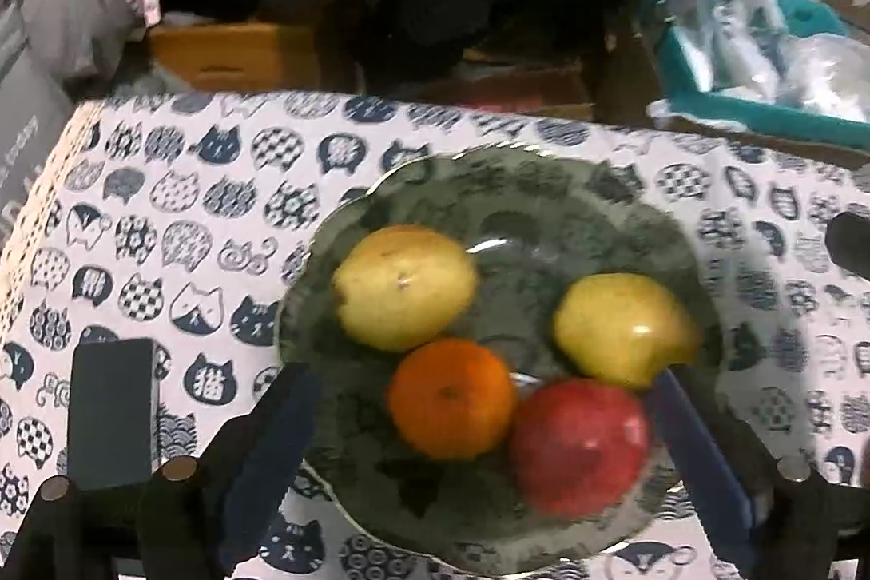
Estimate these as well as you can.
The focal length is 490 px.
In reality, the orange at pixel 450,396 is 0.064 m wide.
The width of the yellow fruit at pixel 406,281 is 0.077 m.
Relative to the camera, the yellow fruit at pixel 406,281 sits at a depth of 0.251 m.
The patterned plate lies at roughly 0.343 m from the camera.
